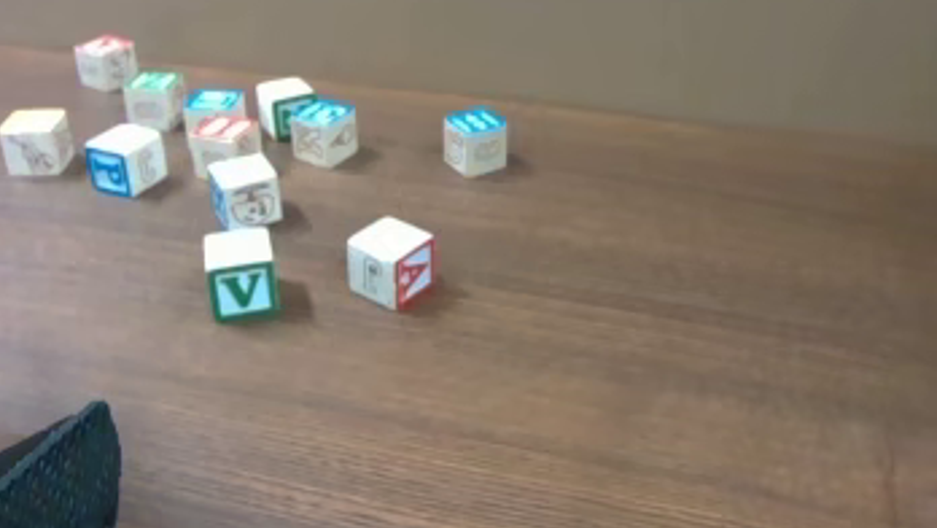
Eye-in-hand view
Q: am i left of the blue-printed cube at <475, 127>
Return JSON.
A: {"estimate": false}
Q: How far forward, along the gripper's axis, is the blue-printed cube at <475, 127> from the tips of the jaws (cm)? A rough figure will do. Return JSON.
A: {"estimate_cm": 41}
